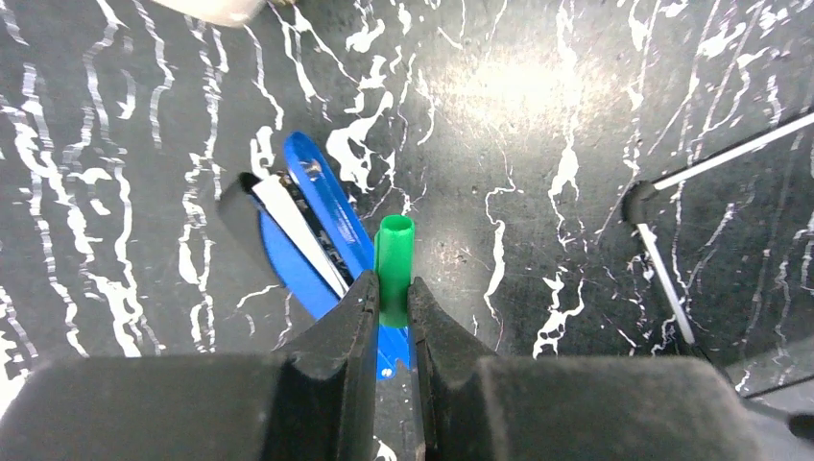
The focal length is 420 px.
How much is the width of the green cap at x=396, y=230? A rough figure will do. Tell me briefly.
It measures about 12mm.
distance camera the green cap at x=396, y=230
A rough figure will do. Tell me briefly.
Looks like 127mm.
